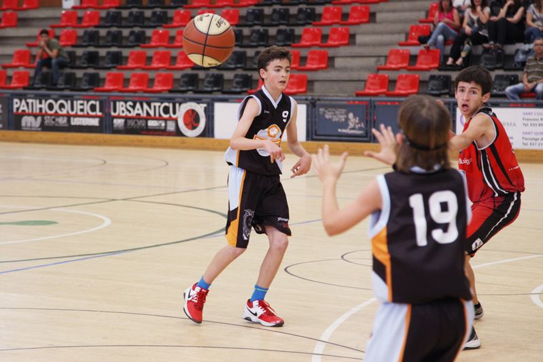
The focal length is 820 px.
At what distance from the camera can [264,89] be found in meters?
5.04

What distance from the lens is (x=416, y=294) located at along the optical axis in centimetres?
268

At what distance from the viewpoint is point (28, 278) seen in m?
6.04

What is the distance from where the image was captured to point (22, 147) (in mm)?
18578

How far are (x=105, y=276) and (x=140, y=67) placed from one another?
15787 millimetres

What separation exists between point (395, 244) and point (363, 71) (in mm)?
16742

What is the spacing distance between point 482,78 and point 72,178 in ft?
29.9

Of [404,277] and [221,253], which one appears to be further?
[221,253]

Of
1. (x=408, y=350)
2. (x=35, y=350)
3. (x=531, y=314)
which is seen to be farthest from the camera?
(x=531, y=314)

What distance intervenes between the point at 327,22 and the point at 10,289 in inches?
621

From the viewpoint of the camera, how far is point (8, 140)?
65.8 feet

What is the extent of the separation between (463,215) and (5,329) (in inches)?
118

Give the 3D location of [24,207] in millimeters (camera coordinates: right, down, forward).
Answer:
(-2939, 315, 9695)

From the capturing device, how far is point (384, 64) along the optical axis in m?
19.1

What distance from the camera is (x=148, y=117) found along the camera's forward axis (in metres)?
18.7

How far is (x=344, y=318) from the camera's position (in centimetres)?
504

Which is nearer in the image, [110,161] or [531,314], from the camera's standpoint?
[531,314]

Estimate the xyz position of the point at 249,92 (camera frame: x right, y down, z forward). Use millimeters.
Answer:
(-509, -2020, 18516)

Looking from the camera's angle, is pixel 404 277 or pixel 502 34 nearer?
pixel 404 277

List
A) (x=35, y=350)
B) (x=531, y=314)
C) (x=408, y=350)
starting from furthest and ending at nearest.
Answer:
(x=531, y=314)
(x=35, y=350)
(x=408, y=350)

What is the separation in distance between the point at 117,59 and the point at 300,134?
715 cm

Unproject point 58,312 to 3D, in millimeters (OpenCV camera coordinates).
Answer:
(-1328, 823, 5094)

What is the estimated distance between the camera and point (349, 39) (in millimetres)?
20359
